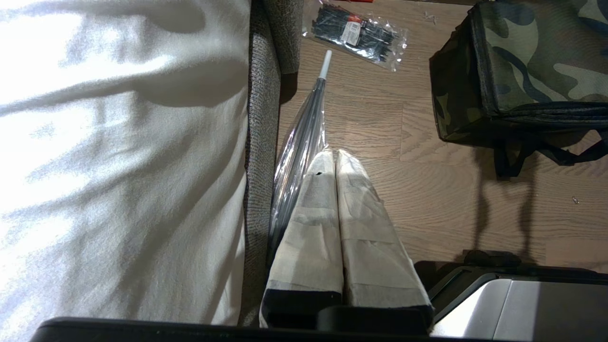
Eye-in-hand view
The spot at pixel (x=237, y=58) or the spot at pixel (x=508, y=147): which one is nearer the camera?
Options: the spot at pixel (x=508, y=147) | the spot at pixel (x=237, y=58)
the spot at pixel (x=237, y=58)
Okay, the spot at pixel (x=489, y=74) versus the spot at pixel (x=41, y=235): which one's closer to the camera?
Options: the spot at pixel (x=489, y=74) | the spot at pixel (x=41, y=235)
the spot at pixel (x=41, y=235)
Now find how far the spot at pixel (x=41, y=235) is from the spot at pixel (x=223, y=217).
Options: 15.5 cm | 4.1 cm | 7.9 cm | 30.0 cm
15.5 cm
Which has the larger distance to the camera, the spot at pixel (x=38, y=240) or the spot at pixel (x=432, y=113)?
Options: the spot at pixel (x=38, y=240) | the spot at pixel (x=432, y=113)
the spot at pixel (x=432, y=113)
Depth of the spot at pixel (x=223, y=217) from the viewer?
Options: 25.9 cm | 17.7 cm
25.9 cm
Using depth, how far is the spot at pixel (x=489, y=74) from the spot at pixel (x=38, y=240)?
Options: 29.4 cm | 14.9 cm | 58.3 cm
58.3 cm
